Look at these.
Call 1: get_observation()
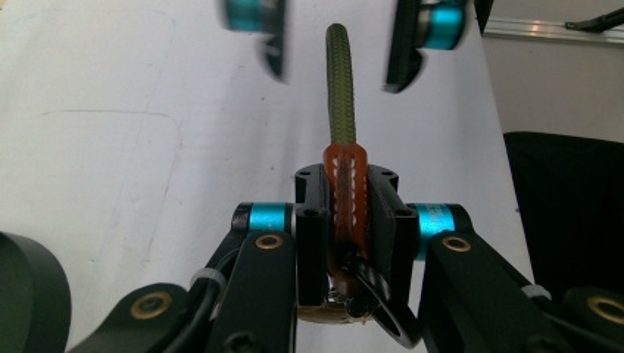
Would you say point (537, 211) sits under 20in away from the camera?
yes

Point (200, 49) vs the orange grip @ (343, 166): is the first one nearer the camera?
no

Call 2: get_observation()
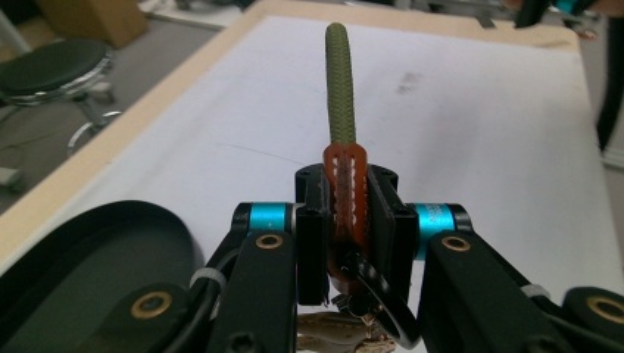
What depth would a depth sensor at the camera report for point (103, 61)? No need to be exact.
approx. 38in

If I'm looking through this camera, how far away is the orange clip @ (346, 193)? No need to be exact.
approx. 4in

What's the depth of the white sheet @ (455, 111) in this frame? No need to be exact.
approx. 15in

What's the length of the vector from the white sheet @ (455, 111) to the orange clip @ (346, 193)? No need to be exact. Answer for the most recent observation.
approx. 14in

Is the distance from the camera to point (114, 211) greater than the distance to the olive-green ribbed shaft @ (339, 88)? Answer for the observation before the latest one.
yes

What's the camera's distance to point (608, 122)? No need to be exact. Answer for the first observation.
approx. 28in

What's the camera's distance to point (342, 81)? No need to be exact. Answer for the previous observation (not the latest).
approx. 4in

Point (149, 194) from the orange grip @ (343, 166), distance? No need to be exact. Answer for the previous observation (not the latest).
approx. 8in

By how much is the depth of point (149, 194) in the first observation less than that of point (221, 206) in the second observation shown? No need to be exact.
3in

